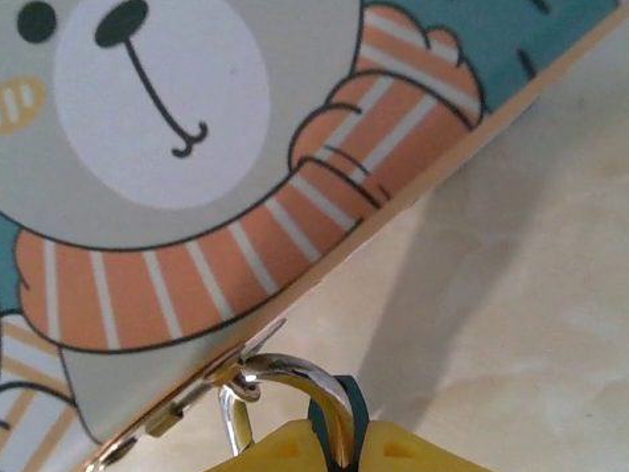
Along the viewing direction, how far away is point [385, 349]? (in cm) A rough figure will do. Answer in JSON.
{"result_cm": 12}
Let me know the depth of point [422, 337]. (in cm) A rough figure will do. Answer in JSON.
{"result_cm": 11}
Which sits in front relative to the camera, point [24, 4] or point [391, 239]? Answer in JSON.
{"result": "point [24, 4]"}
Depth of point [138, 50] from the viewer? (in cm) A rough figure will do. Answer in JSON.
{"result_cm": 5}
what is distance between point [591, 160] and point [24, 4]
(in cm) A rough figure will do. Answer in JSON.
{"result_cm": 11}
